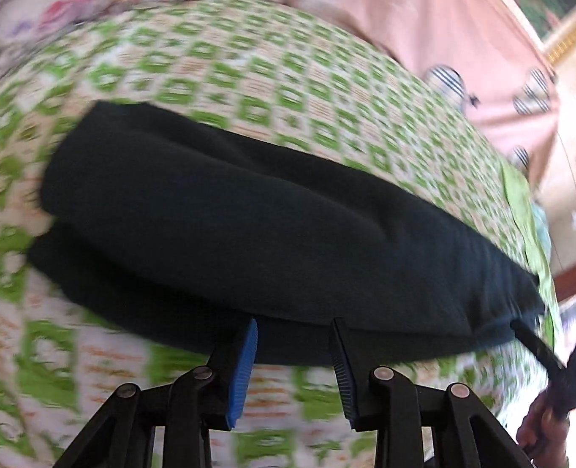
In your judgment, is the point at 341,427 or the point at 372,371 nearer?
the point at 372,371

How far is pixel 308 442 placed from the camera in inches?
4.53

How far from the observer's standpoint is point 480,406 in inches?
1.94

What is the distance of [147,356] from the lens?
10.6 centimetres

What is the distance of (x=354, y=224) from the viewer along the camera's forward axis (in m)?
0.17

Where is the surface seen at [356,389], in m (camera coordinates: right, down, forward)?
(0.021, 0.048, 0.069)

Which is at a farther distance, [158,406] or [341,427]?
[341,427]

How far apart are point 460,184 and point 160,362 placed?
0.52 m

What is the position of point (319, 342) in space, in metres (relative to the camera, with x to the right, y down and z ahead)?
(0.018, 0.064, 0.145)

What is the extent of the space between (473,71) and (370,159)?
21.75 inches

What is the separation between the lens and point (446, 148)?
453 mm

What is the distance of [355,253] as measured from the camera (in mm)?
169

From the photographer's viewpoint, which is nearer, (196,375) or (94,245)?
(196,375)

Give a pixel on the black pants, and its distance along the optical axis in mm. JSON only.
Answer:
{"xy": [264, 235], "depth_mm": 139}

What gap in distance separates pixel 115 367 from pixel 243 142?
16.0cm

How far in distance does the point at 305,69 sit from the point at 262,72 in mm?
84

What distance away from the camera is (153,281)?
0.378ft

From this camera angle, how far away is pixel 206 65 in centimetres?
23.9
